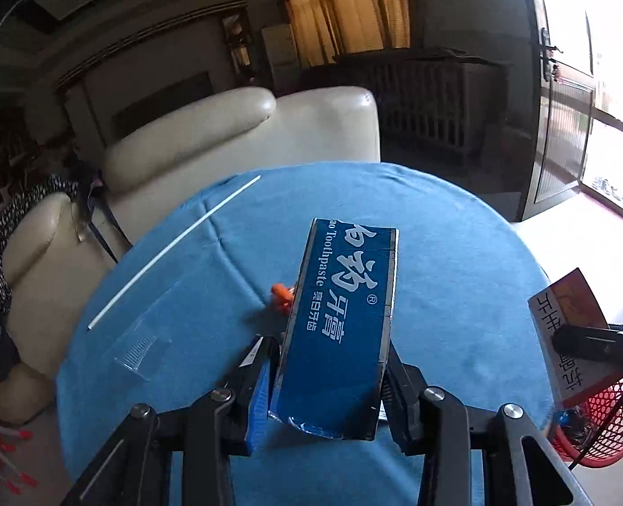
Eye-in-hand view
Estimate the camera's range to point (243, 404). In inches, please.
2.8 in

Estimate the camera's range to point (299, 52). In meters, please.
3.622 m

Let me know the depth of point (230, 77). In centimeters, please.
376.4 cm

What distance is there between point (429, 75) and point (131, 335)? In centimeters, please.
211.9 cm

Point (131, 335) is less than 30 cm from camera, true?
No

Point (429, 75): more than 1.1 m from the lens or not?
Yes

